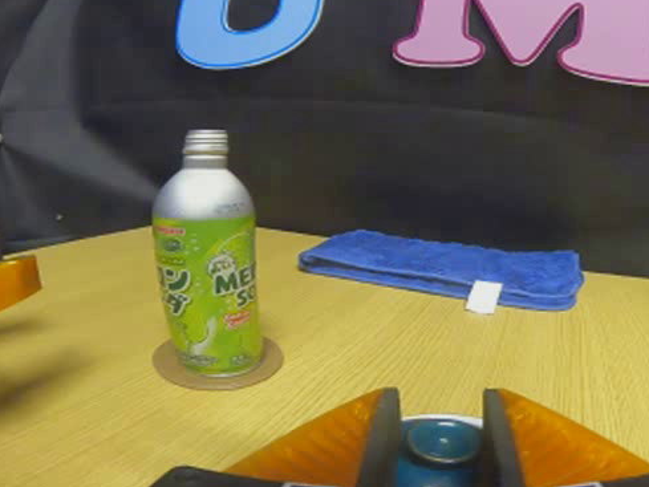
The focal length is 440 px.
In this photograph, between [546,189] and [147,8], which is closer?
[546,189]

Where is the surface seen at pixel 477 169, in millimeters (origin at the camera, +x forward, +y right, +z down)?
(561, 213, -122)

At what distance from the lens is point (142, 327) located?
35.1 cm

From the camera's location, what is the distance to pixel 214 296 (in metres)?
0.248

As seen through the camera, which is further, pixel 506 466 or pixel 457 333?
pixel 457 333

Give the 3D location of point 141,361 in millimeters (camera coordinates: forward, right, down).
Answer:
(291, -146, 99)

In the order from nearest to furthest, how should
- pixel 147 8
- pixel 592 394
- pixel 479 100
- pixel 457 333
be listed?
1. pixel 592 394
2. pixel 457 333
3. pixel 479 100
4. pixel 147 8

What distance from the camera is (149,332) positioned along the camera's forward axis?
0.343m

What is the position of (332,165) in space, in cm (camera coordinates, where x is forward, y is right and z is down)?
(65.3, 0.9, -13.8)

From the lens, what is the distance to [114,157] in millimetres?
683

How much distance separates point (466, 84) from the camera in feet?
1.682

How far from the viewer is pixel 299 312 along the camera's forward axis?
409 mm

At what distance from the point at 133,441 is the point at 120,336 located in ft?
0.489

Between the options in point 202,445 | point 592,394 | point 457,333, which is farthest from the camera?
point 457,333

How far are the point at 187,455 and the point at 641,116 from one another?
0.627 meters

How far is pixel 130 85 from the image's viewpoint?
0.658m

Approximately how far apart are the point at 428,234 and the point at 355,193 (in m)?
0.137

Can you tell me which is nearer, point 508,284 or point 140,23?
point 508,284

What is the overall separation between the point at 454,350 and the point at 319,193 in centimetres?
42.2

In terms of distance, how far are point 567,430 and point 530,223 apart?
20.78 inches

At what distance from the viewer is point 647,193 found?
18.01 inches

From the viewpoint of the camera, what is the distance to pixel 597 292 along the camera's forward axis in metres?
0.461

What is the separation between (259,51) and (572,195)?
0.531 meters
